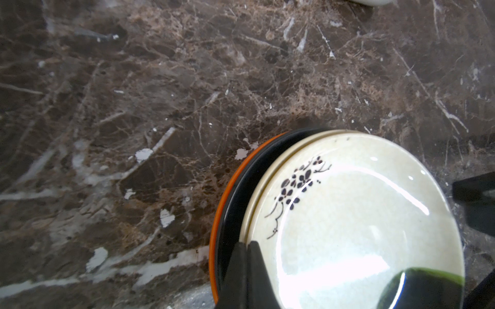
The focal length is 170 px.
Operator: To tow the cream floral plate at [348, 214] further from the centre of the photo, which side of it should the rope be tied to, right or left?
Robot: right
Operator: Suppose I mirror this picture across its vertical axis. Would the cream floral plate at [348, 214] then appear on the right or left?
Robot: left
